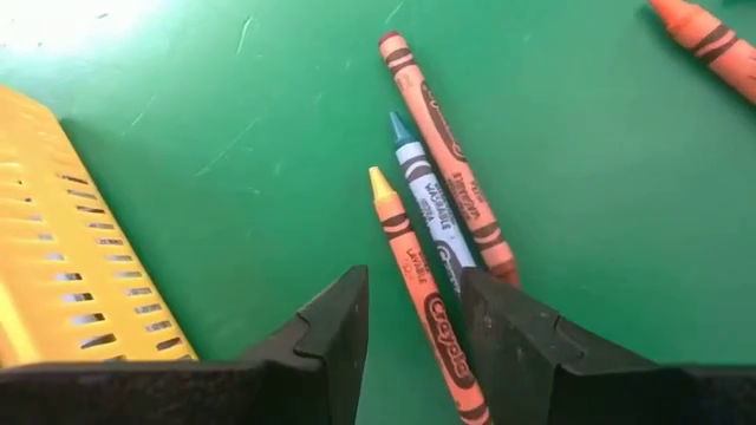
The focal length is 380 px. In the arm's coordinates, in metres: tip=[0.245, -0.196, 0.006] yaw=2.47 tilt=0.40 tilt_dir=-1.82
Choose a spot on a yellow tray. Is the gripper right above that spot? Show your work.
Yellow tray: at (59, 260)
Going straight down, the gripper lands at: (418, 279)
Offset right in the picture ≈ -0.100 m
Offset up in the picture ≈ 0.006 m
Picture right, in the arm's axes = (cos(yaw), sin(yaw)) = (cos(2.47), sin(2.47)) = (-0.783, 0.622)
Picture up, in the arm's axes = (-sin(yaw), cos(yaw)) = (-0.622, -0.783)
Move = offset right * picture right + offset up * picture up = -0.100 * (-0.783, 0.622) + 0.006 * (-0.622, -0.783) = (0.075, -0.067) m
Goal = tip + move = (0.245, -0.196) + (0.075, -0.067) = (0.320, -0.263) m
Distance to move = sqrt(0.075^2 + (-0.067)^2) = 0.101 m
Lined up (within 0.02 m)? 0.101 >= 0.02, so no
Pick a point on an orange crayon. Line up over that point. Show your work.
Orange crayon: at (406, 255)
Going straight down, the gripper lands at: (418, 279)
Offset right in the picture ≈ -0.003 m
Offset up in the picture ≈ 0.007 m
Picture right, in the arm's axes = (cos(yaw), sin(yaw)) = (cos(2.47), sin(2.47)) = (-0.783, 0.622)
Picture up, in the arm's axes = (-sin(yaw), cos(yaw)) = (-0.622, -0.783)
Move = offset right * picture right + offset up * picture up = -0.003 * (-0.783, 0.622) + 0.007 * (-0.622, -0.783) = (-0.002, -0.007) m
Goal = tip + move = (0.245, -0.196) + (-0.002, -0.007) = (0.243, -0.203) m
Distance to move = sqrt((-0.002)^2 + (-0.007)^2) = 0.007 m
Lined up already (within 0.02 m)? 0.007 < 0.02, so yes
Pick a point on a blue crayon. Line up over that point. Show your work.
Blue crayon: at (427, 202)
Going straight down, the gripper lands at: (418, 279)
Offset right in the picture ≈ 0.003 m
Offset up in the picture ≈ 0.023 m
Picture right, in the arm's axes = (cos(yaw), sin(yaw)) = (cos(2.47), sin(2.47)) = (-0.783, 0.622)
Picture up, in the arm's axes = (-sin(yaw), cos(yaw)) = (-0.622, -0.783)
Move = offset right * picture right + offset up * picture up = 0.003 * (-0.783, 0.622) + 0.023 * (-0.622, -0.783) = (-0.017, -0.016) m
Goal = tip + move = (0.245, -0.196) + (-0.017, -0.016) = (0.228, -0.212) m
Distance to move = sqrt((-0.017)^2 + (-0.016)^2) = 0.023 m
Lined up already (within 0.02 m)? 0.023 >= 0.02, so no
